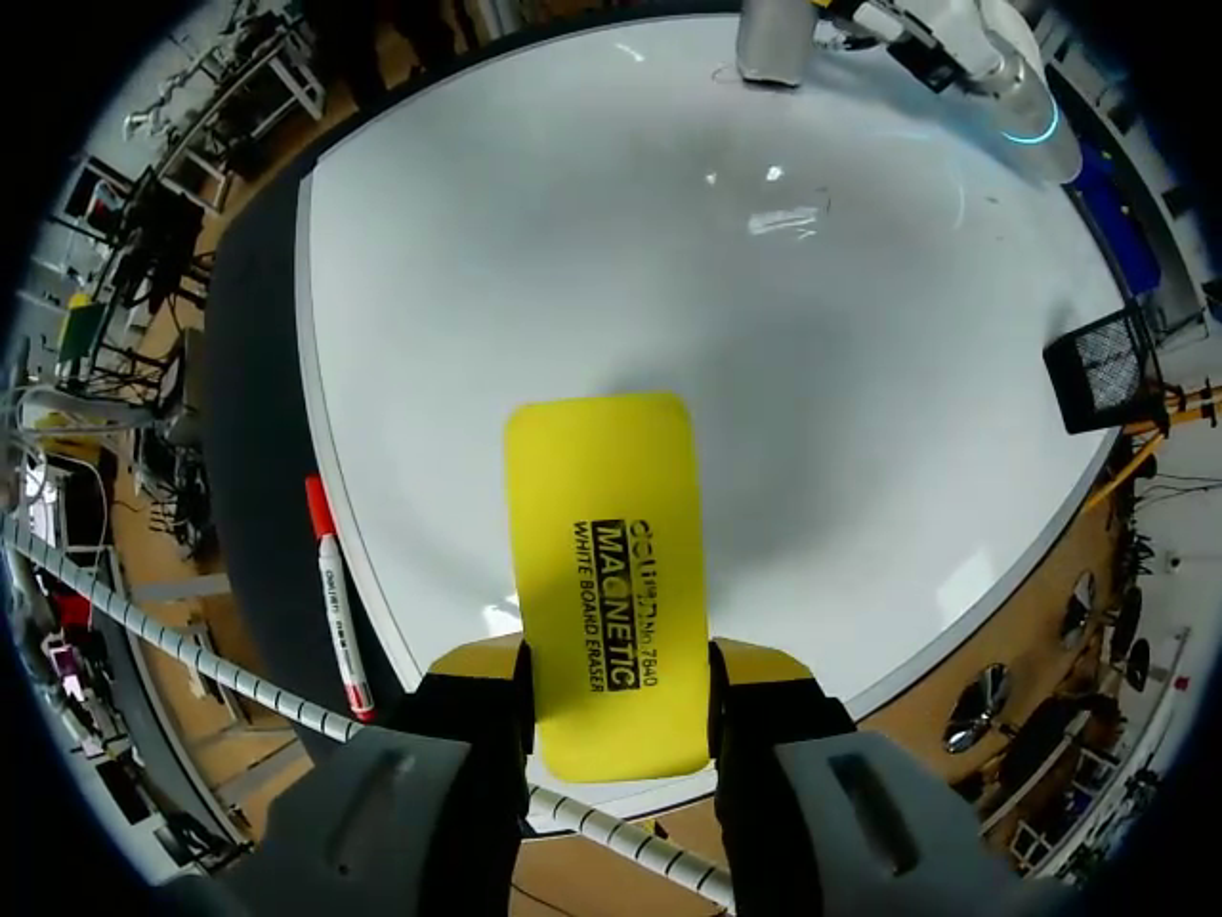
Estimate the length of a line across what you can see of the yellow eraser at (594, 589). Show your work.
Real span ≈ 4.6 cm
Opposite edges: (518, 594), (703, 582)
Apparent span = sqrt((703 - 518)^2 + (594 - 582)^2) = 185 px
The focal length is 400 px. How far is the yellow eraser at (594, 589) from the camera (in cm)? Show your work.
Distance from the camera = focal length * real span / apparent span = 400 * 4.6 / 185 = 9.9 cm
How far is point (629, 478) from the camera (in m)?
0.098
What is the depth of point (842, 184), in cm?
18.5
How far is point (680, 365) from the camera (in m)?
0.182
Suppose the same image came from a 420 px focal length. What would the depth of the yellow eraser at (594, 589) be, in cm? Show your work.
Distance from the camera = focal length * real span / apparent span = 420 * 4.6 / 185 = 10.4 cm
